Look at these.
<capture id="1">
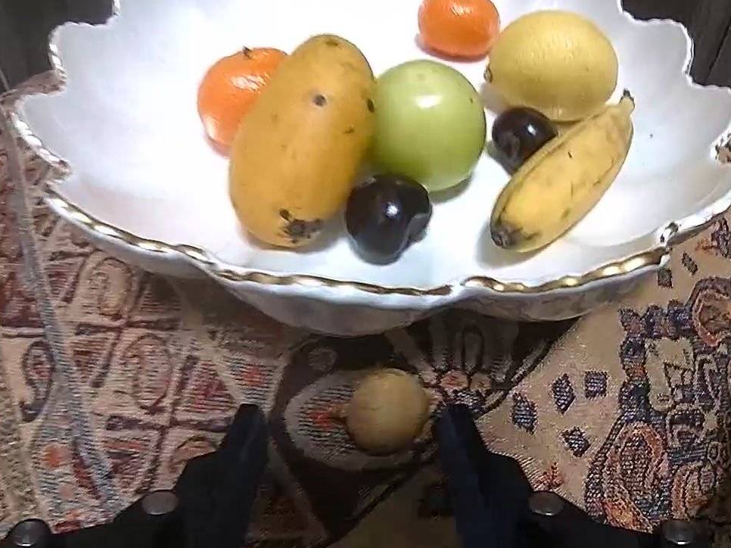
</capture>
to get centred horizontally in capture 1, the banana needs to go left.
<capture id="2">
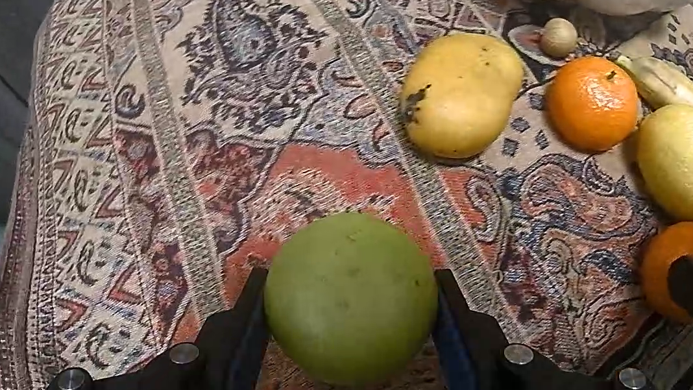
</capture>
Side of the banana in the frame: right.
